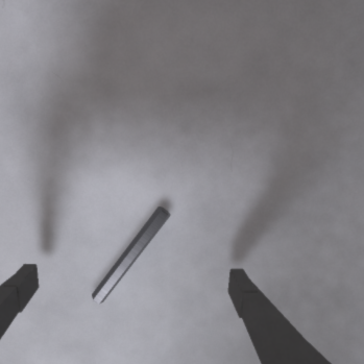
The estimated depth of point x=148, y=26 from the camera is 5.5 inches.
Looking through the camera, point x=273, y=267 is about 6.6 inches away.
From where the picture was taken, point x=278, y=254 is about 6.6 inches away.
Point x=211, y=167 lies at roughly 6.1 inches from the camera.
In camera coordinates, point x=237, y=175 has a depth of 6.1 inches.
